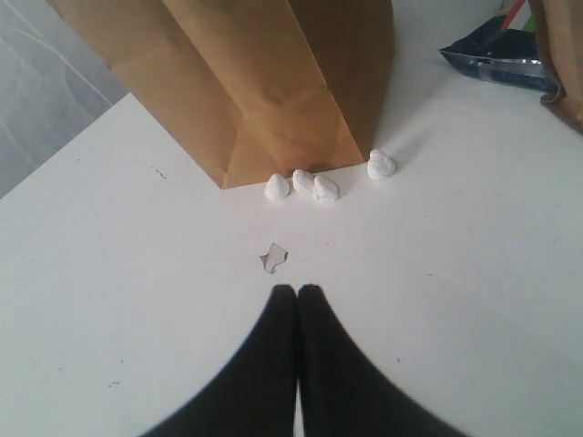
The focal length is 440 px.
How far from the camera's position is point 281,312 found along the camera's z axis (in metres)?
0.10

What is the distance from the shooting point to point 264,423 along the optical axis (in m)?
0.06

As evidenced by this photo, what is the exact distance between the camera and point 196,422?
6.1 cm

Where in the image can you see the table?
(110, 274)

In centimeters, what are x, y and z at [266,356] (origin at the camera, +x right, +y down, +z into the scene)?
(-0.3, 2.9, 8.2)

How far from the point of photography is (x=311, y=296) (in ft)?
0.36

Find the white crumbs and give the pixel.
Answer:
(317, 189)

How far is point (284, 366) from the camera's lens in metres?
0.08

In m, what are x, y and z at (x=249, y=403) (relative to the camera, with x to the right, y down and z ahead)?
(-0.005, 0.031, 0.067)

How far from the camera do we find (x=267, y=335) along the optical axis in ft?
0.29

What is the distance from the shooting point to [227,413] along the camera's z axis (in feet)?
0.21

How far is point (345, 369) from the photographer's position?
77 mm

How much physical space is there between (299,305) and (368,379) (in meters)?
0.03

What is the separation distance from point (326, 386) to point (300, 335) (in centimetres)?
1.9
